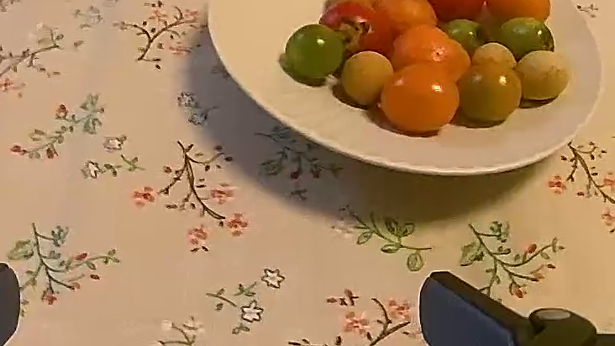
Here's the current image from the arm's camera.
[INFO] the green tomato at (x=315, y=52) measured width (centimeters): 2.8
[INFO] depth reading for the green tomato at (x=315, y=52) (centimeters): 29.5
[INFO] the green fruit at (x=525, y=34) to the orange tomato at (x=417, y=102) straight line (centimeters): 8.3
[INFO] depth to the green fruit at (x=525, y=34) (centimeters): 29.3
